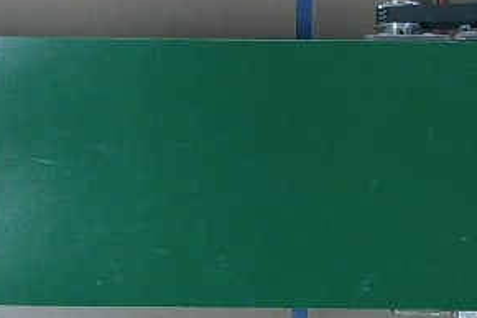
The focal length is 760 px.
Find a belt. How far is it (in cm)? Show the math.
Position in the image: (152, 172)
Opposite edges: (152, 306), (156, 40)
Apparent size = √((156 − 152)² + (306 − 40)²) = 266 px
Actual size ≈ 14.6 cm
Distance from the camera = focal length × actual size / apparent size = 760 × 14.6 / 266 = 41.7 cm
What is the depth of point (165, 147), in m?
0.419
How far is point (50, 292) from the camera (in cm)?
41.9
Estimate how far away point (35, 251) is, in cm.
41.9
